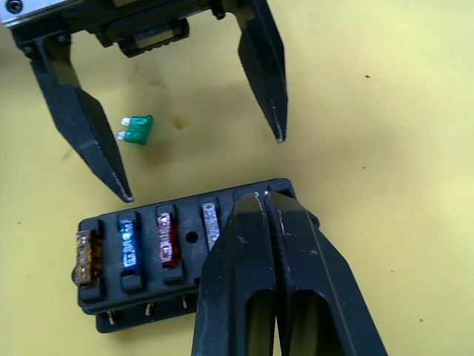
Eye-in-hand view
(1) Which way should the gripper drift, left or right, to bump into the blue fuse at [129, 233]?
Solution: left
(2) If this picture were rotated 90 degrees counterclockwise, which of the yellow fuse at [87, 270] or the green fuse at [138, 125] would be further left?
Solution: the green fuse
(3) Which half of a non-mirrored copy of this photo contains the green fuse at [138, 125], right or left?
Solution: left
